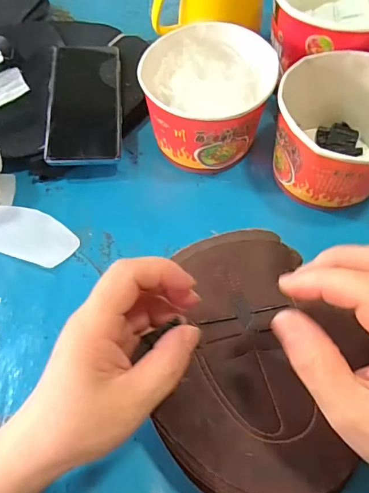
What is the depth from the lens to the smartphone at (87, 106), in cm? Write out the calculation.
Edges: (83, 47), (80, 165)
True size across the line of sight ≈ 12.2 cm
Size in pixels = √((83 − 80)² + (165 − 47)²) = 118 px
Focal length ≈ 430 px
Depth = focal length × true size ÷ size in pixels = 430 × 12.2 ÷ 118 = 44.5 cm
